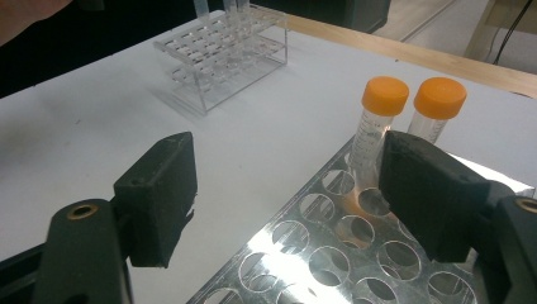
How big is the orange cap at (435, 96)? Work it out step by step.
Real size: about 2.1 cm
Edge pixels: (419, 88), (460, 108)
Size in the image = sqrt((460 - 419)^2 + (108 - 88)^2) = 46 px
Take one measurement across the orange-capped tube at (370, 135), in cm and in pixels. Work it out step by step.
Real size: about 6.2 cm
Edge pixels: (354, 181), (392, 77)
Size in the image = sqrt((392 - 354)^2 + (181 - 77)^2) = 111 px
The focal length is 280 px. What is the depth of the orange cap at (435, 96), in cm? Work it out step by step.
Distance = focal length * real size / size in the image = 280 * 2.1 / 46 = 12.8 cm
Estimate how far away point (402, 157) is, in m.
0.09
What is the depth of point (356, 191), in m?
0.16
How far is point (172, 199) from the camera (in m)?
0.08
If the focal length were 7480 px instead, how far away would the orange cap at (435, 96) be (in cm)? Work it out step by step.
Distance = focal length * real size / size in the image = 7480 * 2.1 / 46 = 341.5 cm
